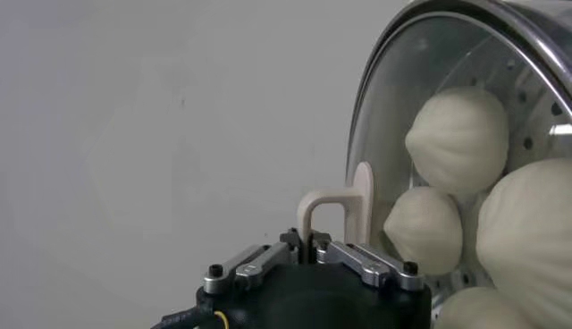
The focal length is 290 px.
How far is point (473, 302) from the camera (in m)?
0.187
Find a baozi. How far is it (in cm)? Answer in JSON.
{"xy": [458, 135], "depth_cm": 19.0}
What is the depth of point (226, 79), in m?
0.490
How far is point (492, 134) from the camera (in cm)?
18.3
